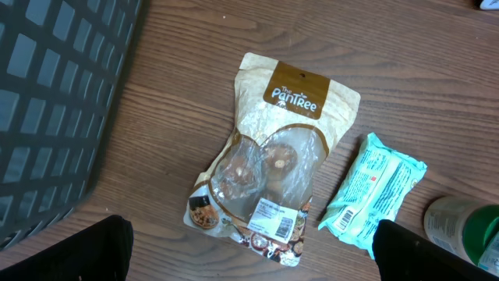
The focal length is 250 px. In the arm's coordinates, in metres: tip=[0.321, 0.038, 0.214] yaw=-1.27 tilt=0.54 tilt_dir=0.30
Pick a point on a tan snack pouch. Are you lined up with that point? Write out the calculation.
Tan snack pouch: pixel (250, 198)
Where the gripper would land: (249, 185)
Offset right in the picture: about 0.002 m
Offset up in the picture: about -0.015 m
Picture right, in the arm's axes = (cos(yaw), sin(yaw)) = (cos(-1.27), sin(-1.27)) = (0.296, -0.955)
Picture up, in the arm's axes = (-sin(yaw), cos(yaw)) = (0.955, 0.296)
Move = offset right * picture right + offset up * picture up = 0.002 * (0.296, -0.955) + (-0.015) * (0.955, 0.296) = (-0.014, -0.006) m
New position = tip + move = (0.321, 0.038) + (-0.014, -0.006) = (0.307, 0.032) m
Distance to move = sqrt((-0.014)^2 + (-0.006)^2) = 0.015 m
Lined up (within 0.02 m)? 0.015 < 0.02, so yes
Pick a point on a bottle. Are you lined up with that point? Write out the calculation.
Bottle: pixel (461, 219)
Where the gripper would land: (249, 185)
Offset right in the picture: about 0.218 m
Offset up in the picture: about -0.031 m
Picture right, in the arm's axes = (cos(yaw), sin(yaw)) = (cos(-1.27), sin(-1.27)) = (0.296, -0.955)
Picture up, in the arm's axes = (-sin(yaw), cos(yaw)) = (0.955, 0.296)
Move = offset right * picture right + offset up * picture up = 0.218 * (0.296, -0.955) + (-0.031) * (0.955, 0.296) = (0.035, -0.217) m
New position = tip + move = (0.321, 0.038) + (0.035, -0.217) = (0.356, -0.179) m
Distance to move = sqrt(0.035^2 + (-0.217)^2) = 0.220 m
Lined up (within 0.02 m)? 0.220 >= 0.02, so no
